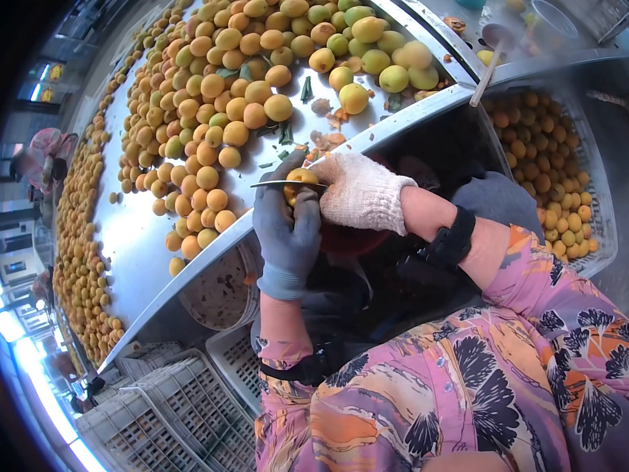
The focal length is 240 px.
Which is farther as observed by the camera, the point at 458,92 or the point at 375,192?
the point at 458,92

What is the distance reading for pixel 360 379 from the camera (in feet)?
0.729

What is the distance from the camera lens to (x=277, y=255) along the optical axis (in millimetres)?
242

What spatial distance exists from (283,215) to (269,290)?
86 mm

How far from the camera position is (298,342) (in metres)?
0.270

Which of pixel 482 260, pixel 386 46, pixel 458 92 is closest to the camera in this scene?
pixel 482 260

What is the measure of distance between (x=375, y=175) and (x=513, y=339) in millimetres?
200

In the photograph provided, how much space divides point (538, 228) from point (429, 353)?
0.663 feet

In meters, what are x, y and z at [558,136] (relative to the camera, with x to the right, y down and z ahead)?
(0.590, -0.267, 0.327)

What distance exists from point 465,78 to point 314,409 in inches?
17.63

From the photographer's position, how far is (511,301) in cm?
17.8

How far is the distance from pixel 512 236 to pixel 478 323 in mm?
96

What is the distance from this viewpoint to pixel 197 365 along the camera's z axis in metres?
0.615

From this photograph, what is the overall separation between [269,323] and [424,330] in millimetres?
183

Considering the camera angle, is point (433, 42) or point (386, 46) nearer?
point (433, 42)

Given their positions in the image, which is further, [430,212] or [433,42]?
[433,42]

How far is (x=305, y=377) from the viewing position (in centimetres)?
26.5

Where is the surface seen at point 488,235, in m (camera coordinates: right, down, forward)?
(0.158, -0.002, 0.180)

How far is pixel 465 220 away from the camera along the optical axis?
0.190 metres

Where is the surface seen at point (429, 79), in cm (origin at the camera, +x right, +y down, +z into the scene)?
(15.2, -22.8, 26.2)

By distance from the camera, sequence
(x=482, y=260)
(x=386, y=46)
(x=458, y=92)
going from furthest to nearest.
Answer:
(x=386, y=46), (x=458, y=92), (x=482, y=260)

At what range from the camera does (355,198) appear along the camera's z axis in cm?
21.0

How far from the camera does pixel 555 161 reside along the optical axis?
354mm
